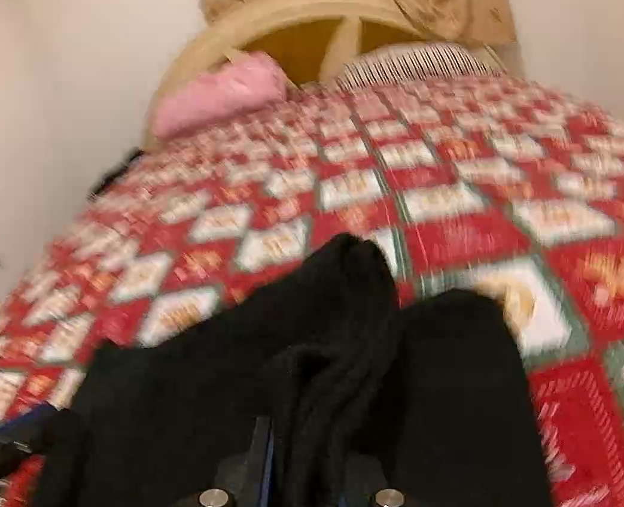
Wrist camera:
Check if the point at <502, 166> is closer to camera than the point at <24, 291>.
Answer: Yes.
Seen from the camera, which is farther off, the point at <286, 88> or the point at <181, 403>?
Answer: The point at <286, 88>.
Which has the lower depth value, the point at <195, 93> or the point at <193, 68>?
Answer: The point at <195, 93>.
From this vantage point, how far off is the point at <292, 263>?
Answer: Approximately 35.7 cm.
